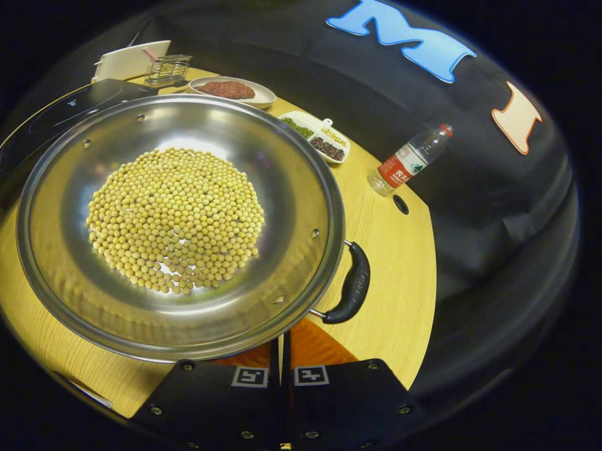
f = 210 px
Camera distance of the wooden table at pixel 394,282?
roughly 26.9 cm
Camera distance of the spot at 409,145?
roughly 31.9 cm
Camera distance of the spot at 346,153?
roughly 39.4 cm
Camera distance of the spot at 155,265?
roughly 12.4 cm
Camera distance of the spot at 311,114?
roughly 48.1 cm
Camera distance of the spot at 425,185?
roughly 49.7 cm
